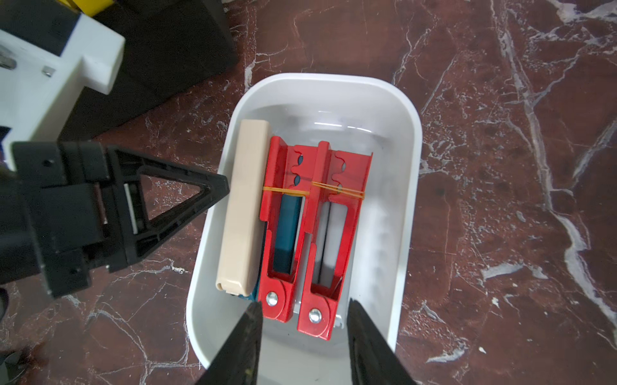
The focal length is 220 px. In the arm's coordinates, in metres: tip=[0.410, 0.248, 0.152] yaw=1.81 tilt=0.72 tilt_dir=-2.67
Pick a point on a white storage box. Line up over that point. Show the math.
White storage box: pixel (356, 113)
Spot straight below the gripper: (325, 280)
Offset right in the picture ~ 0.032 m
Offset up in the picture ~ 0.150 m
Picture right, in the arm's axes = (cos(yaw), sin(yaw)) = (cos(1.81), sin(1.81)) = (-0.237, 0.972)
Picture up, in the arm's axes = (-sin(yaw), cos(yaw)) = (-0.972, -0.237)
Move = offset right * picture right + offset up * picture up = 0.032 * (-0.237, 0.972) + 0.150 * (-0.972, -0.237) = (-0.153, -0.004) m
Target = tip + move = (0.410, 0.248) + (-0.153, -0.004) = (0.257, 0.244) m
Distance to move = sqrt((-0.153)**2 + (-0.004)**2) = 0.153 m
Lined up before the move (within 0.02 m)? 0.153 >= 0.02, so no
